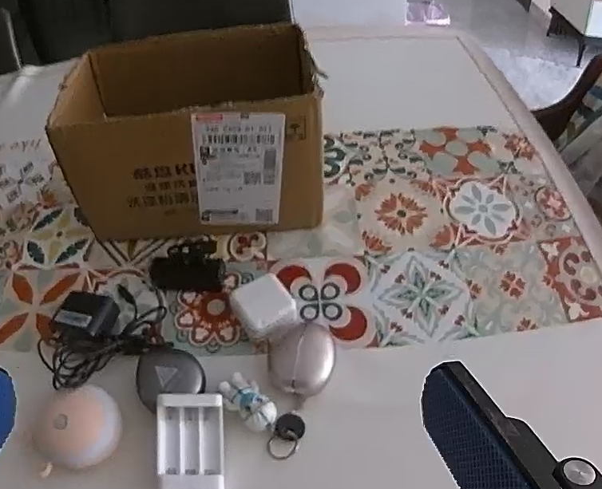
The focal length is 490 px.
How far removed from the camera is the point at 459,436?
0.320 feet

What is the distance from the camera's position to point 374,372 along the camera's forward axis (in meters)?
0.385

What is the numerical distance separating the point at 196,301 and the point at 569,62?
2.505m

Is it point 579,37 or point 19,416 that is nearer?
point 19,416

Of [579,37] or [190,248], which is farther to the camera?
[579,37]

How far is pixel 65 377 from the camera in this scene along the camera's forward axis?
1.160 ft

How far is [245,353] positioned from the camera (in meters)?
0.399

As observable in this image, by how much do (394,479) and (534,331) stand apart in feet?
0.596

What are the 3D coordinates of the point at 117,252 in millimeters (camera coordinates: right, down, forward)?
(-184, 9, 474)

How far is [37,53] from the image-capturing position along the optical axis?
5.454 ft

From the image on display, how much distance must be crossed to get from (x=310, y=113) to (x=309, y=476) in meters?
0.275

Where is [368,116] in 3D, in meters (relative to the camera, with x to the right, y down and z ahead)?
(0.089, -0.161, 0.611)

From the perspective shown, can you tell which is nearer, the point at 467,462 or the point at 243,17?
the point at 467,462

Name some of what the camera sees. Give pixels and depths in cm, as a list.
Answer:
- round peach lamp (76, 429): 31.8 cm
- white cube charger (263, 309): 39.4 cm
- grey pebble case (168, 380): 35.3 cm
- small figure keychain (258, 408): 34.1 cm
- white battery charger (191, 444): 32.7 cm
- silver egg-shaped case (302, 357): 36.4 cm

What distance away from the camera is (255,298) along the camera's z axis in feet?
1.312

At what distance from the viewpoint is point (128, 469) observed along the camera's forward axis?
33.1 centimetres

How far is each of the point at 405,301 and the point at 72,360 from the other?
296mm

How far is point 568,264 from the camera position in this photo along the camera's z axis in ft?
1.465
